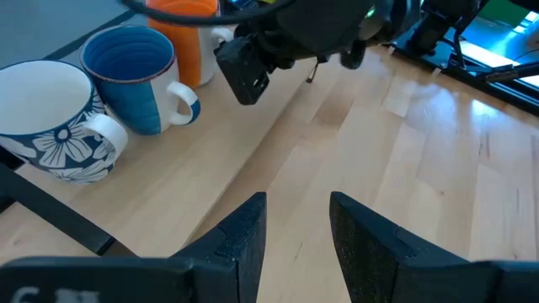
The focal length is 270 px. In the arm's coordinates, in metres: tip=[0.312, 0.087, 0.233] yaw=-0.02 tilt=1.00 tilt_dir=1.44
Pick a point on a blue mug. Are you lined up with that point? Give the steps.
Blue mug: pixel (128, 58)
Where the gripper would land if lowered straight down: (243, 298)
Offset right in the picture ≈ -0.154 m
Offset up in the picture ≈ 0.215 m
Picture right, in the arm's axes = (cos(yaw), sin(yaw)) = (cos(-0.02), sin(-0.02)) = (1.000, -0.020)
Picture up, in the arm's axes = (-sin(yaw), cos(yaw)) = (0.020, 1.000)
Move = offset right × picture right + offset up × picture up = -0.154 × (1.000, -0.020) + 0.215 × (0.020, 1.000) = (-0.150, 0.218) m
Goal = tip + move = (0.312, 0.087) + (-0.150, 0.218) = (0.162, 0.305) m
Length of the move = √((-0.150)² + 0.218²) = 0.265 m
Lined up (within 0.02 m)? 0.265 ≥ 0.02, so no
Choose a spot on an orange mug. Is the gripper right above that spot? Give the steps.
Orange mug: pixel (195, 40)
Where the gripper would land if lowered straight down: (243, 298)
Offset right in the picture ≈ -0.084 m
Offset up in the picture ≈ 0.236 m
Picture right, in the arm's axes = (cos(yaw), sin(yaw)) = (cos(-0.02), sin(-0.02)) = (1.000, -0.020)
Picture up, in the arm's axes = (-sin(yaw), cos(yaw)) = (0.020, 1.000)
Move = offset right × picture right + offset up × picture up = -0.084 × (1.000, -0.020) + 0.236 × (0.020, 1.000) = (-0.079, 0.238) m
Goal = tip + move = (0.312, 0.087) + (-0.079, 0.238) = (0.233, 0.325) m
Length of the move = √((-0.079)² + 0.238²) = 0.251 m
Lined up (within 0.02 m)? 0.251 ≥ 0.02, so no
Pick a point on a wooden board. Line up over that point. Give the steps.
Wooden board: pixel (148, 204)
Where the gripper would land if lowered straight down: (243, 298)
Offset right in the picture ≈ -0.112 m
Offset up in the picture ≈ 0.080 m
Picture right, in the arm's axes = (cos(yaw), sin(yaw)) = (cos(-0.02), sin(-0.02)) = (1.000, -0.020)
Picture up, in the arm's axes = (-sin(yaw), cos(yaw)) = (0.020, 1.000)
Move = offset right × picture right + offset up × picture up = -0.112 × (1.000, -0.020) + 0.080 × (0.020, 1.000) = (-0.110, 0.082) m
Goal = tip + move = (0.312, 0.087) + (-0.110, 0.082) = (0.202, 0.169) m
Length of the move = √((-0.110)² + 0.082²) = 0.137 m
Lined up before moving (within 0.02 m)? 0.137 ≥ 0.02, so no
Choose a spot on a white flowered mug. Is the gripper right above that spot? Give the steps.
White flowered mug: pixel (61, 134)
Where the gripper would land if lowered straight down: (243, 298)
Offset right in the picture ≈ -0.164 m
Offset up in the picture ≈ 0.089 m
Picture right, in the arm's axes = (cos(yaw), sin(yaw)) = (cos(-0.02), sin(-0.02)) = (1.000, -0.020)
Picture up, in the arm's axes = (-sin(yaw), cos(yaw)) = (0.020, 1.000)
Move = offset right × picture right + offset up × picture up = -0.164 × (1.000, -0.020) + 0.089 × (0.020, 1.000) = (-0.162, 0.092) m
Goal = tip + move = (0.312, 0.087) + (-0.162, 0.092) = (0.150, 0.179) m
Length of the move = √((-0.162)² + 0.092²) = 0.186 m
Lined up (within 0.02 m)? 0.186 ≥ 0.02, so no
